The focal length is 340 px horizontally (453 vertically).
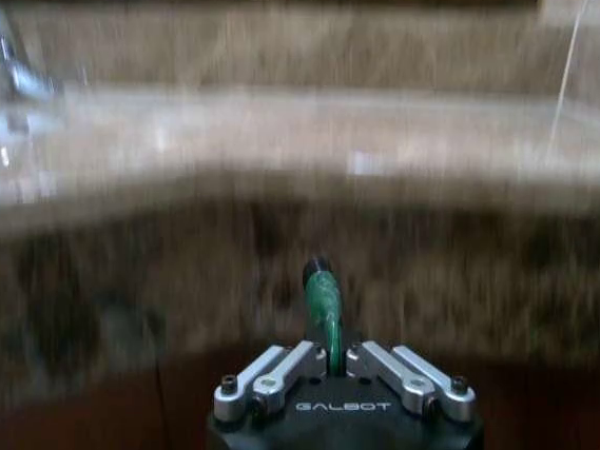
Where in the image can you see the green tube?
(322, 302)

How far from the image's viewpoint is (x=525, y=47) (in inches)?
25.97

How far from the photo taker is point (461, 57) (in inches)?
26.72

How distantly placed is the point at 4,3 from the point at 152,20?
1.047ft

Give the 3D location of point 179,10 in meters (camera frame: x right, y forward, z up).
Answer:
(-0.249, 0.722, 0.335)

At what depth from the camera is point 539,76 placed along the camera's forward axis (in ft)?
2.201

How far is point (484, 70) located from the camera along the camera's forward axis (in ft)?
2.231

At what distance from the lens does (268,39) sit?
71.7 cm

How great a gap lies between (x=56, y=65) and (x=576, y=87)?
108.4 cm

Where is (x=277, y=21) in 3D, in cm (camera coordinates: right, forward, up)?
(-4.5, 70.5, 31.2)

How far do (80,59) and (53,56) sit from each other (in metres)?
0.063

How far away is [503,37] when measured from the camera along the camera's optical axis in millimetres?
660

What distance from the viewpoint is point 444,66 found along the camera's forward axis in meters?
0.688

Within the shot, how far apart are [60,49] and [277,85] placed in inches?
19.13

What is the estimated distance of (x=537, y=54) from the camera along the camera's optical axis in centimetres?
66.0
